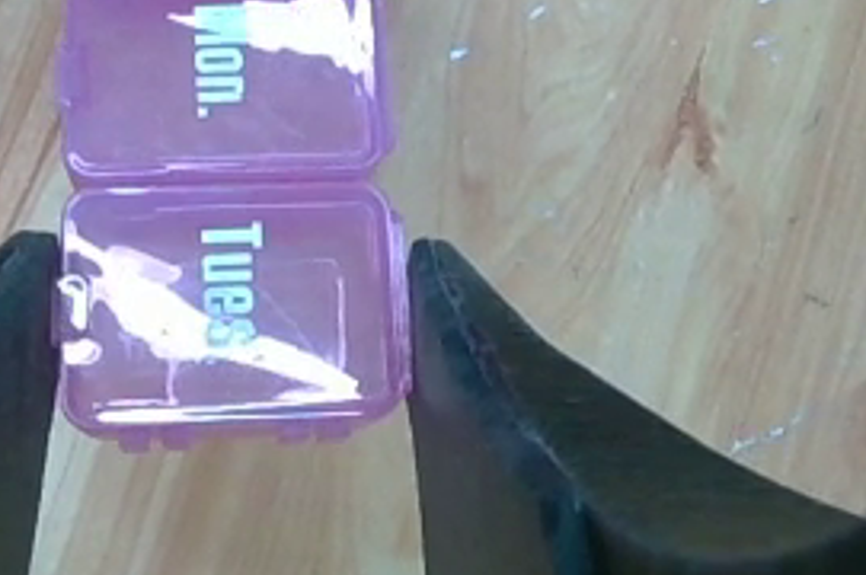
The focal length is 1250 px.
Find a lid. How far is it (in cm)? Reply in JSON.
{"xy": [222, 308], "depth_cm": 13.9}
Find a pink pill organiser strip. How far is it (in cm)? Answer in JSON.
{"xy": [228, 228], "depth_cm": 14.3}
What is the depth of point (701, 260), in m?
0.28
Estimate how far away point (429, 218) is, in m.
0.28
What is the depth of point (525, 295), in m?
0.27
